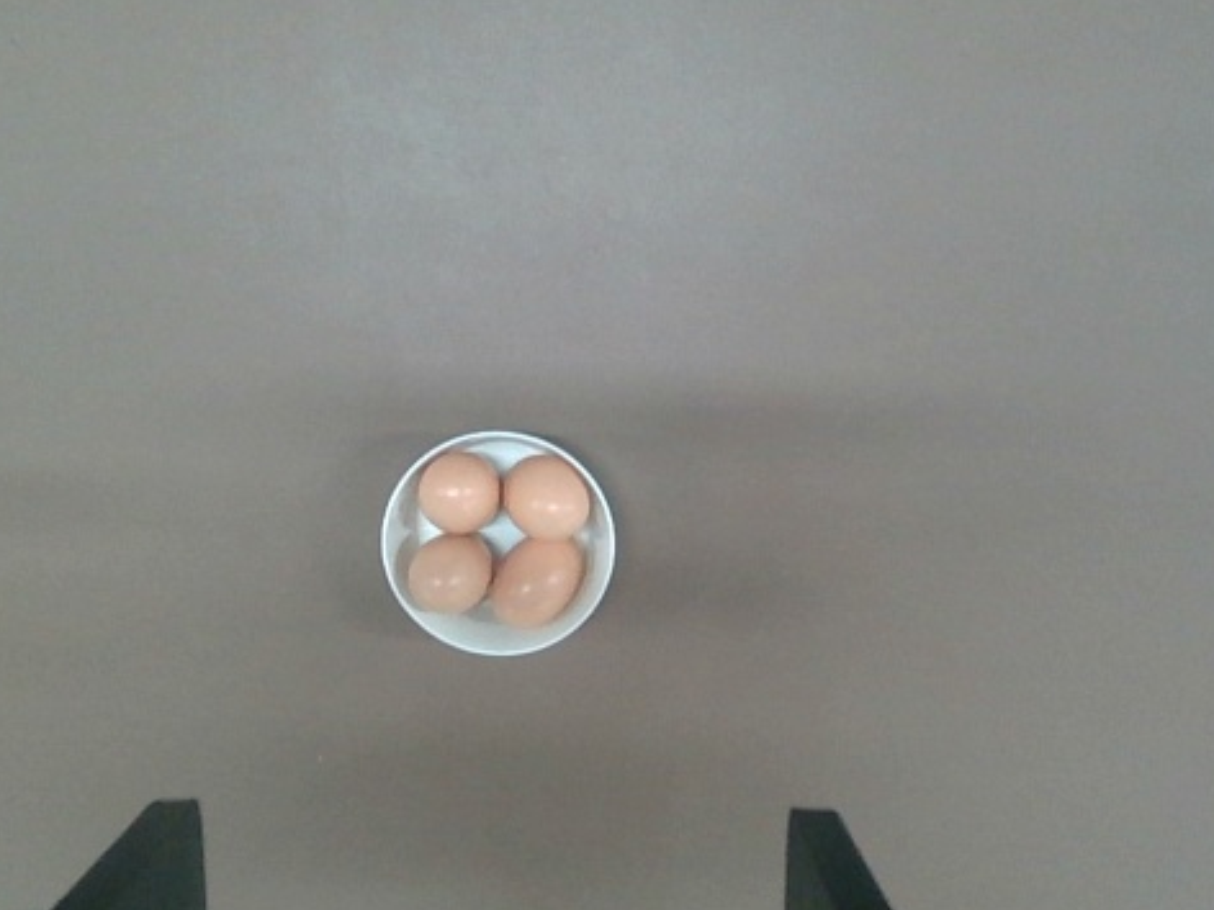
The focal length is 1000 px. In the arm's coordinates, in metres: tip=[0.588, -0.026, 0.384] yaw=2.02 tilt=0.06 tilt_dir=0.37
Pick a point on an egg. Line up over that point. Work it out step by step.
Egg: pixel (549, 505)
Spot straight below the gripper: (544, 471)
Offset right in the picture ≈ 0.002 m
Offset up in the picture ≈ -0.017 m
Picture right, in the arm's axes = (cos(yaw), sin(yaw)) = (cos(2.02), sin(2.02)) = (-0.434, 0.901)
Picture up, in the arm's axes = (-sin(yaw), cos(yaw)) = (-0.901, -0.434)
Move = offset right × picture right + offset up × picture up = 0.002 × (-0.434, 0.901) + (-0.017) × (-0.901, -0.434) = (0.014, 0.009) m
Goal = tip + move = (0.588, -0.026) + (0.014, 0.009) = (0.602, -0.017) m
Distance to move = √(0.014² + 0.009²) = 0.017 m
Lined up to begin with (within 0.02 m)? 0.017 < 0.02, so yes
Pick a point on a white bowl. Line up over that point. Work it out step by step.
White bowl: pixel (474, 633)
Spot straight below the gripper: (544, 471)
Offset right in the picture ≈ -0.038 m
Offset up in the picture ≈ -0.087 m
Picture right, in the arm's axes = (cos(yaw), sin(yaw)) = (cos(2.02), sin(2.02)) = (-0.434, 0.901)
Picture up, in the arm's axes = (-sin(yaw), cos(yaw)) = (-0.901, -0.434)
Move = offset right × picture right + offset up × picture up = -0.038 × (-0.434, 0.901) + (-0.087) × (-0.901, -0.434) = (0.095, 0.004) m
Goal = tip + move = (0.588, -0.026) + (0.095, 0.004) = (0.683, -0.022) m
Distance to move = √(0.095² + 0.004²) = 0.095 m
Lined up to begin with (within 0.02 m)? 0.095 ≥ 0.02, so no
